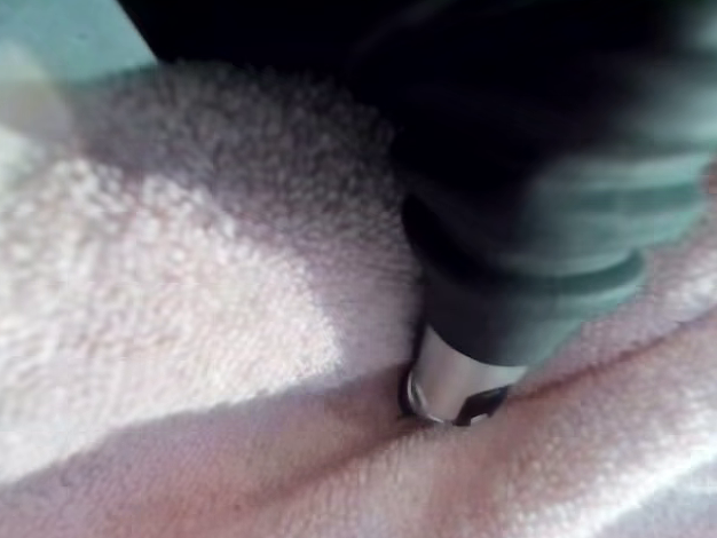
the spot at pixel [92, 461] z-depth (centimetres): 10
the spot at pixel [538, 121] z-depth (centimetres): 7
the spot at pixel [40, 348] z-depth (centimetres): 10
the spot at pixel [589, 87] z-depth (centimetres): 6
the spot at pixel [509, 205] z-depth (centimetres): 7
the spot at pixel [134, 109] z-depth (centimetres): 9
